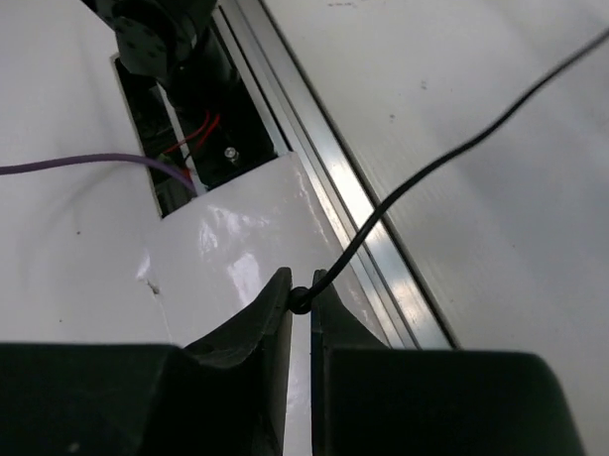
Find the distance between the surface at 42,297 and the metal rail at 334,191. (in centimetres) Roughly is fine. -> 27 centimetres
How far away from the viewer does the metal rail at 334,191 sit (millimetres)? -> 319 millimetres
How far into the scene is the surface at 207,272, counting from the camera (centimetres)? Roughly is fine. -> 31 centimetres
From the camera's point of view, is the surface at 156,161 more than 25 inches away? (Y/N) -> N
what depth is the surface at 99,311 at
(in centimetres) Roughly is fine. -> 32 centimetres
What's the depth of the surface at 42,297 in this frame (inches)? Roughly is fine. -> 13 inches
